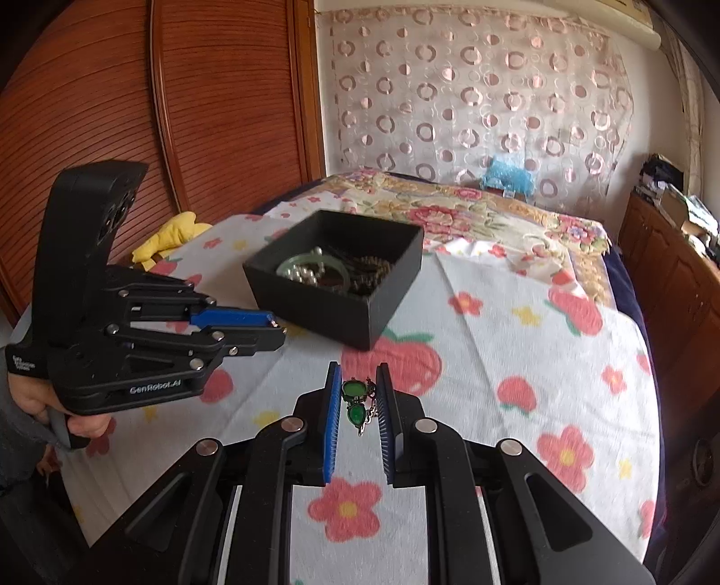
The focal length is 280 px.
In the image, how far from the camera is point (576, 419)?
0.500ft

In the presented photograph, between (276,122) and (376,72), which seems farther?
(376,72)

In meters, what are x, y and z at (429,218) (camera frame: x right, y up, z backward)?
(0.282, 0.335, -1.038)

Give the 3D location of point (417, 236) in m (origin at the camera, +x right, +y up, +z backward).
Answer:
(0.054, 0.061, -0.247)

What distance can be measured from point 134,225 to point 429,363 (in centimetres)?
96.0

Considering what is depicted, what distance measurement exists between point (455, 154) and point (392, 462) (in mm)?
2108

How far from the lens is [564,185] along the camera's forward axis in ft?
4.57

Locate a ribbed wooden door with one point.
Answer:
(134,113)

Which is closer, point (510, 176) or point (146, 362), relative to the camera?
point (146, 362)

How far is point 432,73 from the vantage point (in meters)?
1.37

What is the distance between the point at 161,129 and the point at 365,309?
0.94 metres

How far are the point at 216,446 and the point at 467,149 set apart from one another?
6.956 ft

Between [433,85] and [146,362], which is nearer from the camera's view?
[146,362]

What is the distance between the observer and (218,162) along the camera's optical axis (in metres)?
0.85

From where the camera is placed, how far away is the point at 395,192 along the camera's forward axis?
125.1cm

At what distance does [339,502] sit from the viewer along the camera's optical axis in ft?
0.44

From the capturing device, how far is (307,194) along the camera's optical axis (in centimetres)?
112.6

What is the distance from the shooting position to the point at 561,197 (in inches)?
57.12
